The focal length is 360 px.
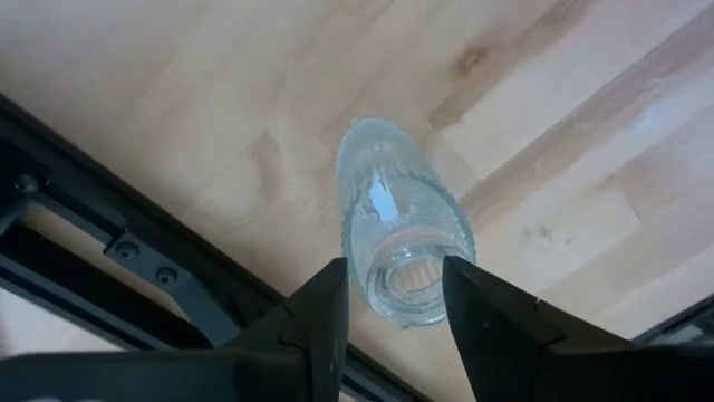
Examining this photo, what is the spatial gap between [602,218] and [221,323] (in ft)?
0.718

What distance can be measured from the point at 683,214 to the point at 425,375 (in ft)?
0.634

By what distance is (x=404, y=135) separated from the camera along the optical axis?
0.567 ft

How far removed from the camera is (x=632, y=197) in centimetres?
20.3

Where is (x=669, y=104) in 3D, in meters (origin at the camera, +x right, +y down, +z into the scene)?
(0.155, -0.050, 0.178)

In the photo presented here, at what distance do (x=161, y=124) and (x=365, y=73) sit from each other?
0.312 ft

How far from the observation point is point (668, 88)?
174mm

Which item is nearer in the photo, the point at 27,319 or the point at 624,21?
the point at 624,21

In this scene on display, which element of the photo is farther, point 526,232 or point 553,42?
point 526,232

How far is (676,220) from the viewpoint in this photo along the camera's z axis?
0.213 meters

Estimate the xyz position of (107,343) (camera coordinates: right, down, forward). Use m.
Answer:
(-0.155, 0.085, 0.219)

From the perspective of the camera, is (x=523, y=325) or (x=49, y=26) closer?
(x=523, y=325)

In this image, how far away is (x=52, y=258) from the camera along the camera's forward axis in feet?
0.627

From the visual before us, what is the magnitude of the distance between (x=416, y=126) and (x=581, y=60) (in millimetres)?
81

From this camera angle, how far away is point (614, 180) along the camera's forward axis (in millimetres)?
197

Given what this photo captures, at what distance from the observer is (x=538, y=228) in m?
0.208

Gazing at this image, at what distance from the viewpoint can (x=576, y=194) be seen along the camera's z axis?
199 mm

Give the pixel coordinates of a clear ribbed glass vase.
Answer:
[396,225]
